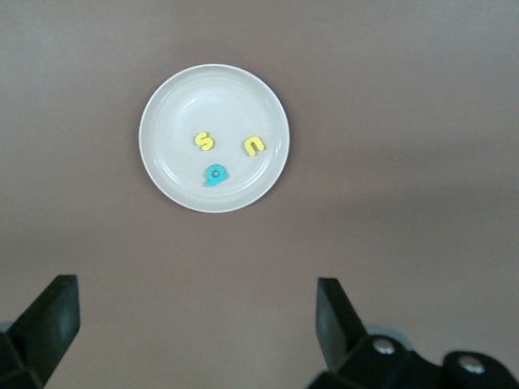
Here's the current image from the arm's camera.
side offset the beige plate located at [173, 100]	Left: 5.8cm.
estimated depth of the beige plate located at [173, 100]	54.1cm.
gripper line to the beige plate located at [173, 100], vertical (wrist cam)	Up: 6.7cm.
